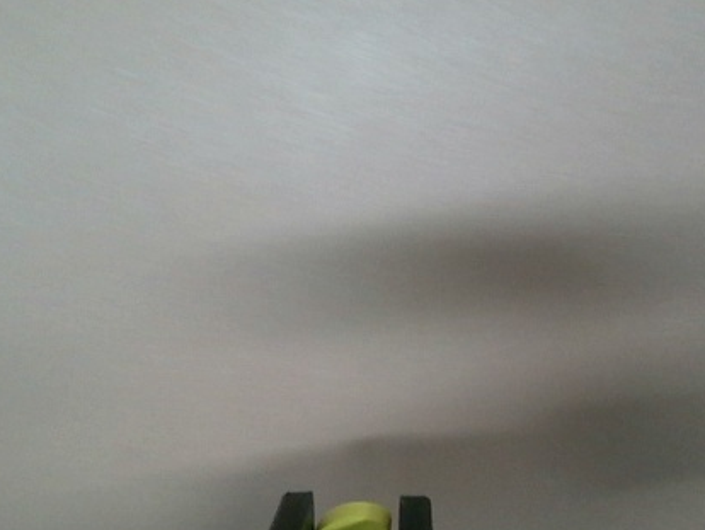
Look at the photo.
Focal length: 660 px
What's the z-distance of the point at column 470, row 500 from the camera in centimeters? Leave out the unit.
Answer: 20.5
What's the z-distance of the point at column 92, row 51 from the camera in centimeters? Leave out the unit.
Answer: 20.0
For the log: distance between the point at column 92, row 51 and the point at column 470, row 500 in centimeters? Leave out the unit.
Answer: 17.8
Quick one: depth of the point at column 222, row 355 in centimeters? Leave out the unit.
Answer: 21.0
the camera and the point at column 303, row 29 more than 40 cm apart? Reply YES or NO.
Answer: NO
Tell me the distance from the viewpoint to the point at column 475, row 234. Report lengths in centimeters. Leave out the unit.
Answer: 19.2
